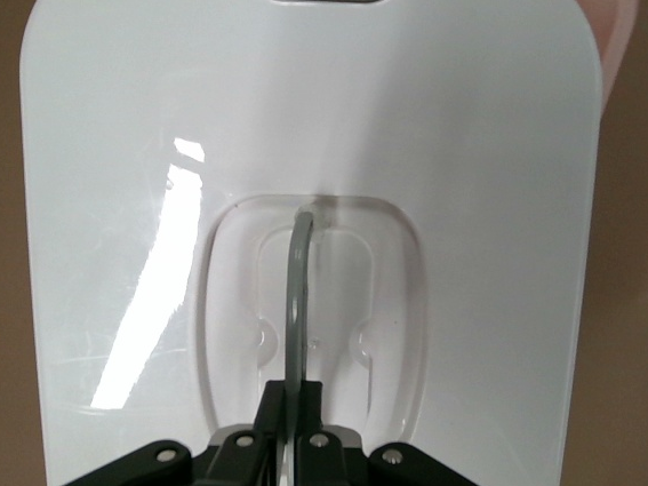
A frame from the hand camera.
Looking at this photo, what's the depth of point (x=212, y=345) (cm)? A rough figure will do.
I'd say 20 cm.
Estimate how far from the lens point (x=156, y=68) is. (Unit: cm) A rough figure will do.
It's roughly 18 cm from the lens.
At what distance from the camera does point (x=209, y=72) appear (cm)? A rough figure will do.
It's about 18 cm away.
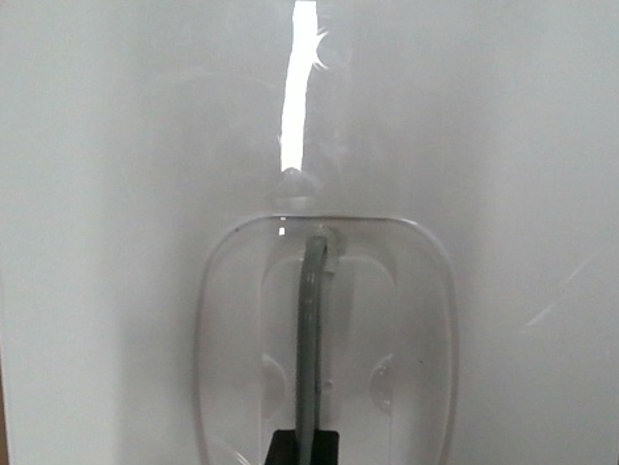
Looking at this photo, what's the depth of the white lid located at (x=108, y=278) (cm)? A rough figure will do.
I'd say 19 cm.
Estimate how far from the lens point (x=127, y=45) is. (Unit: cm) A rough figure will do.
It's roughly 18 cm from the lens.
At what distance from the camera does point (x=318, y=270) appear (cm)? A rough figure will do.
It's about 18 cm away.
